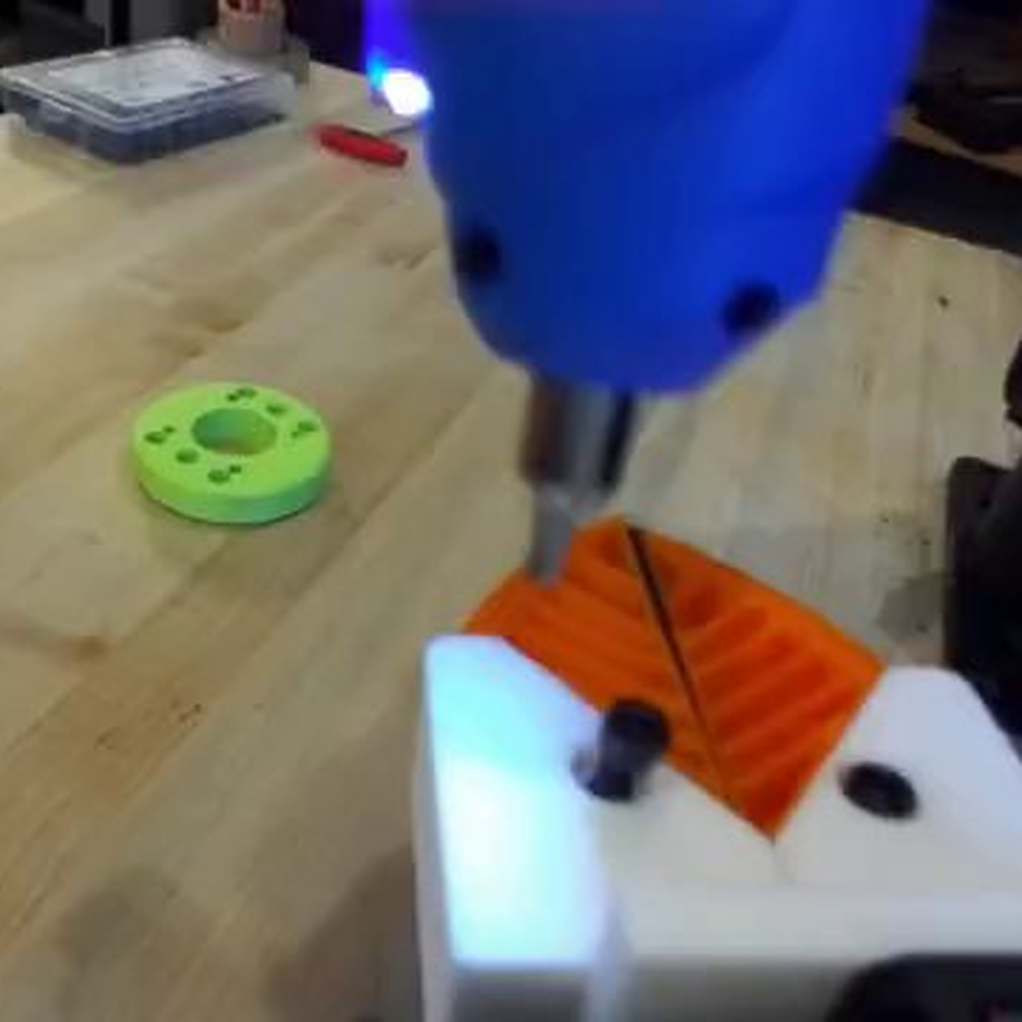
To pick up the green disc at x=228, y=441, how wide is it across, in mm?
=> Looks like 85 millimeters.
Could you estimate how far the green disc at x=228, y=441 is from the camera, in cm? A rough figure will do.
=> Estimated at 48 centimeters.
